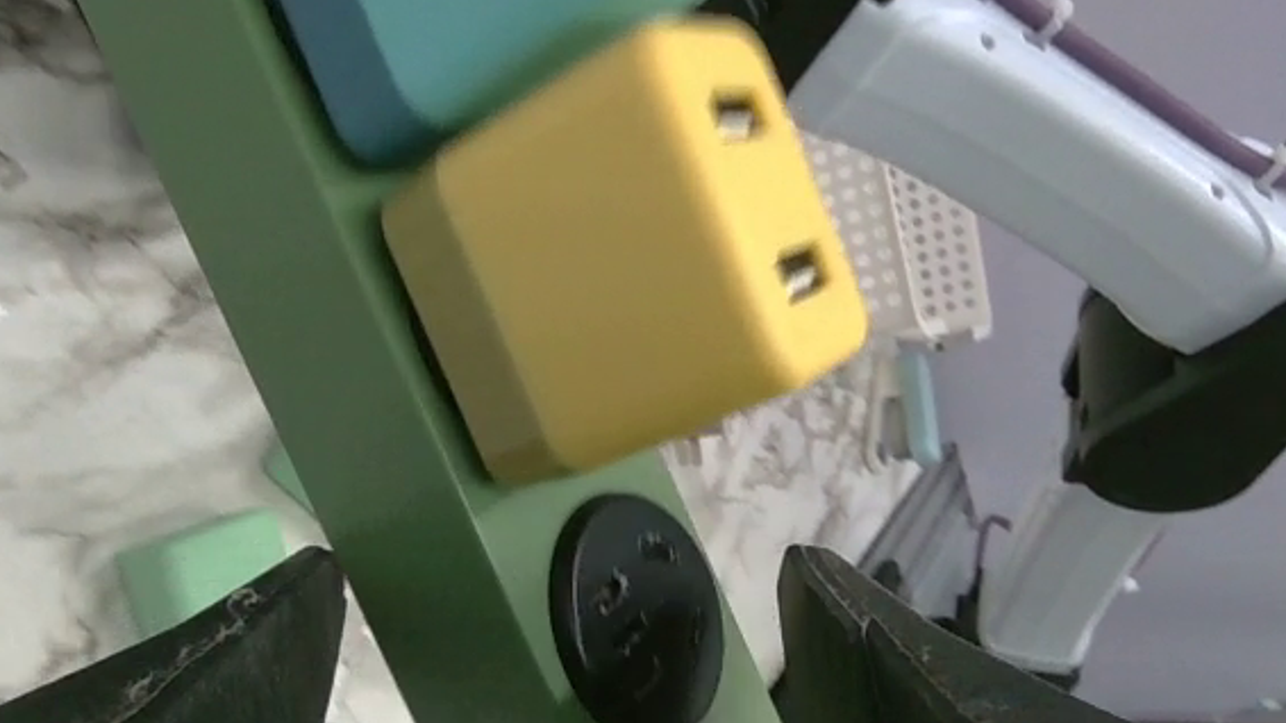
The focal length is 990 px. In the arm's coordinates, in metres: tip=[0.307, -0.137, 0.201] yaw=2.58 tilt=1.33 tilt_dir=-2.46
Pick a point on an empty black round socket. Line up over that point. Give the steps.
Empty black round socket: pixel (635, 587)
Where the gripper would land: (565, 570)
Error right in the image ≈ -0.004 m
Error up in the image ≈ -0.005 m
Image right, in the arm's axes = (cos(yaw), sin(yaw)) = (cos(2.58), sin(2.58)) = (-0.846, 0.533)
Image up, in the arm's axes = (-sin(yaw), cos(yaw)) = (-0.533, -0.846)
Move = error right · image right + error up · image up = -0.004 · (-0.846, 0.533) + (-0.005) · (-0.533, -0.846) = (0.006, 0.002) m
Target = tip + move = (0.307, -0.137) + (0.006, 0.002) = (0.313, -0.135) m
Length of the move = √(0.006² + 0.002²) = 0.006 m
Lined up before moving (within 0.02 m)? 0.006 < 0.02, so yes
